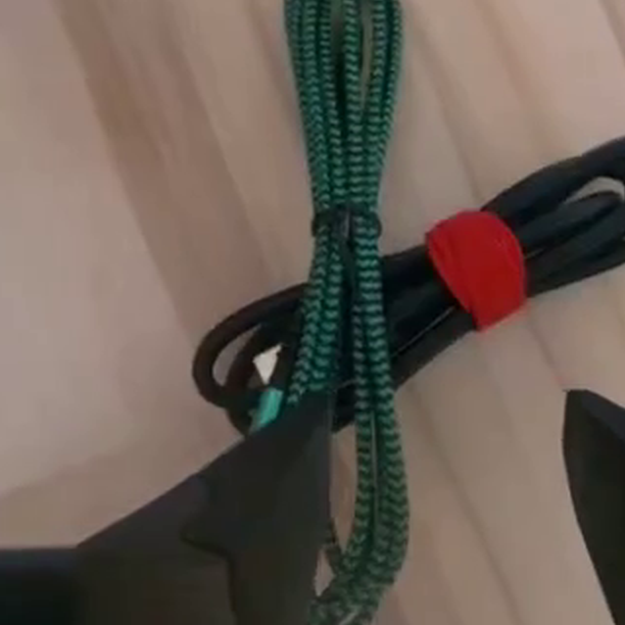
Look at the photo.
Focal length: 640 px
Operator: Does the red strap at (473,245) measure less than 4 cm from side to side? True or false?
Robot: True
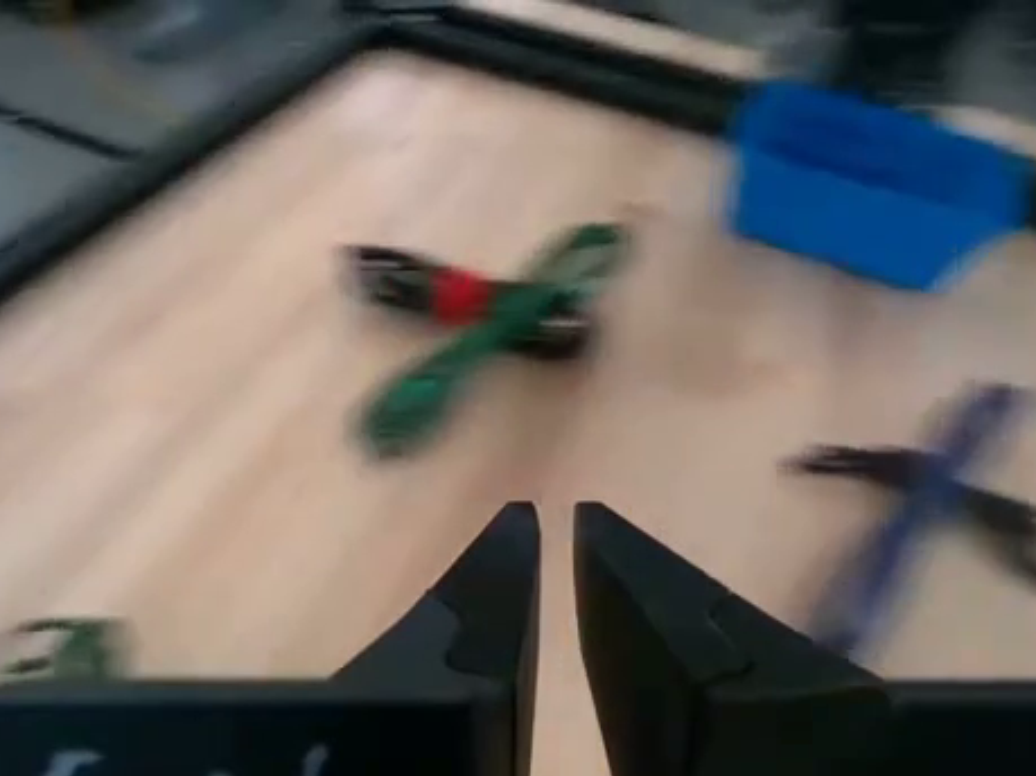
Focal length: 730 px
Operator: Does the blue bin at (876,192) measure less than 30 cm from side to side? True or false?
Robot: True
